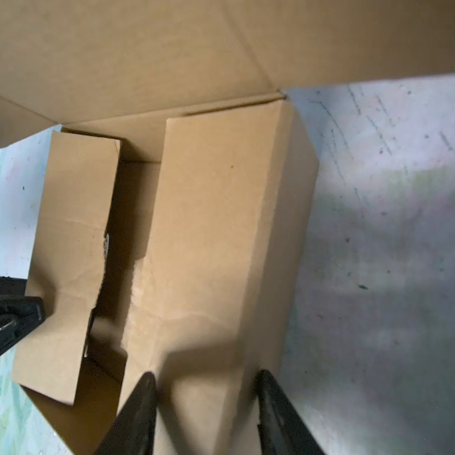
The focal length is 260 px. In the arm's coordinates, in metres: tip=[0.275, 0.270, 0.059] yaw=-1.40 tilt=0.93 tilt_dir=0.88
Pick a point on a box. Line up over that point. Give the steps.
Box: pixel (182, 163)
Going straight down, the gripper lands at: (200, 384)
Offset right in the image ≈ 0.007 m (as if seen from straight overhead; perspective puts the point's pixel left of the landing spot)
Offset up in the image ≈ 0.074 m
Image right, in the arm's axes = (cos(yaw), sin(yaw)) = (cos(-1.40), sin(-1.40)) = (0.170, -0.985)
Image up, in the arm's axes = (-sin(yaw), cos(yaw)) = (0.985, 0.170)
Move = offset right × image right + offset up × image up = 0.007 × (0.170, -0.985) + 0.074 × (0.985, 0.170) = (0.074, 0.006) m
Goal = tip + move = (0.275, 0.270) + (0.074, 0.006) = (0.349, 0.276) m
Length of the move = √(0.074² + 0.006²) = 0.074 m
Lined up already (within 0.02 m)? 0.074 ≥ 0.02, so no
